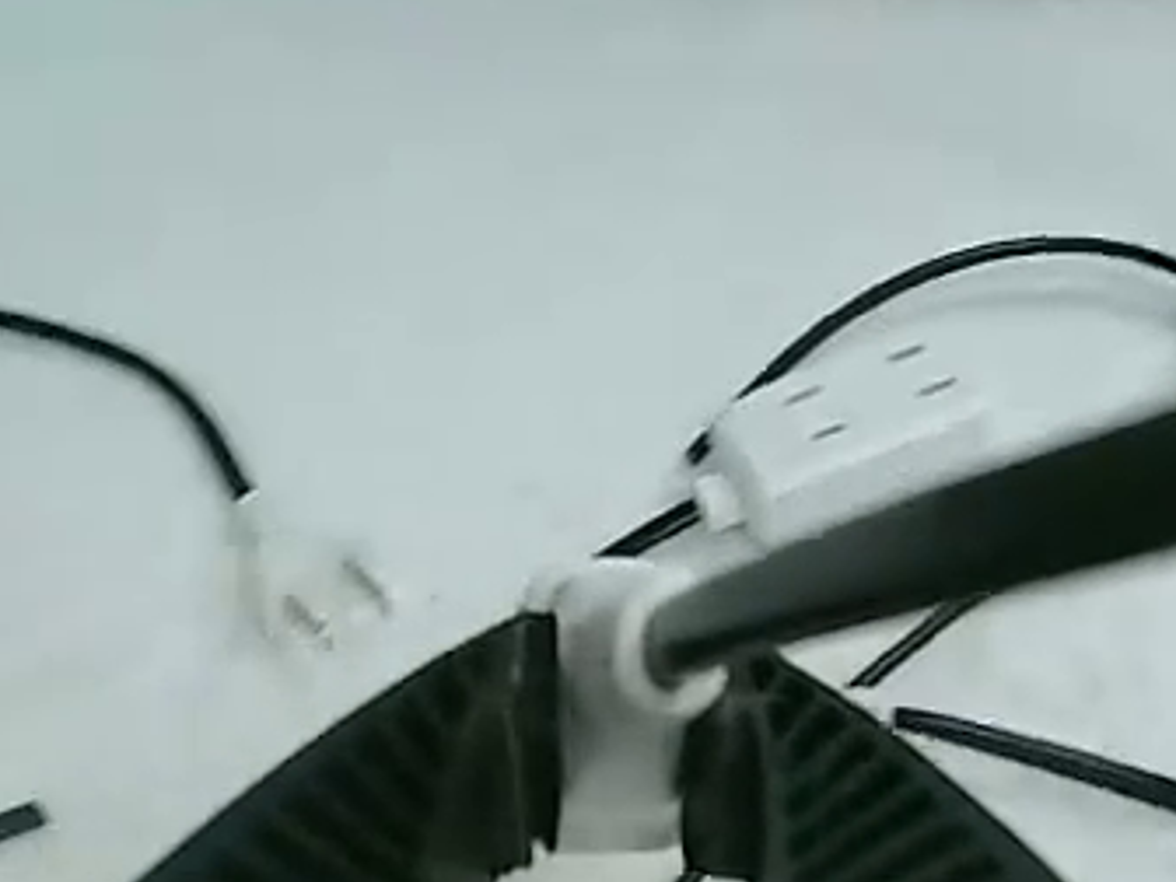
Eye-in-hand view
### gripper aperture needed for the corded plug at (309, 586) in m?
approx. 0.020 meters

